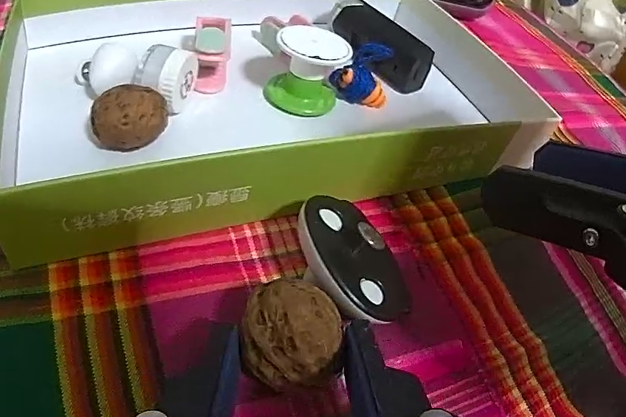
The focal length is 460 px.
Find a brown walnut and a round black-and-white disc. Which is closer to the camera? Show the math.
Brown walnut: at (291, 334), depth ≈ 10.9 cm
Round black-and-white disc: at (354, 257), depth ≈ 13.1 cm
Compare the depths: 10.9 < 13.1
Answer: brown walnut
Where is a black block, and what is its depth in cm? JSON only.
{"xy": [404, 66], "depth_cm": 22.0}
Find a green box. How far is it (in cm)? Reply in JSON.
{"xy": [262, 209], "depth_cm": 15.2}
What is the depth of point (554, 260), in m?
0.176
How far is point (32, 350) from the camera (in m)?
0.113
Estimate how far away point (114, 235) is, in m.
0.132
